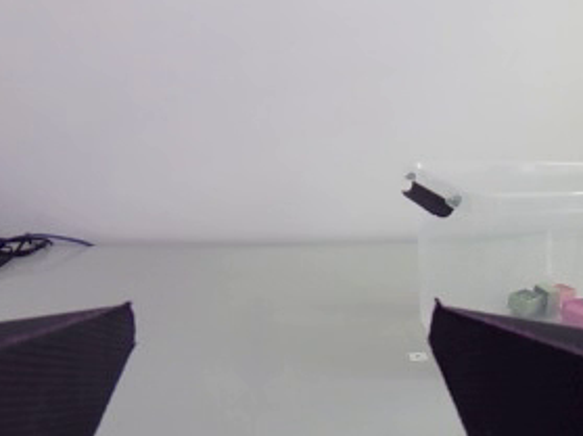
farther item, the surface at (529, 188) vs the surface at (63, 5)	The surface at (63, 5)
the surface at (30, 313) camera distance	20.7 in
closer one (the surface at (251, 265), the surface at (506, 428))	The surface at (506, 428)
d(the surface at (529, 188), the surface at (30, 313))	25.2 in
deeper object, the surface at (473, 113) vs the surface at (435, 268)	The surface at (473, 113)
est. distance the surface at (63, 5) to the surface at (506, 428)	34.6 in
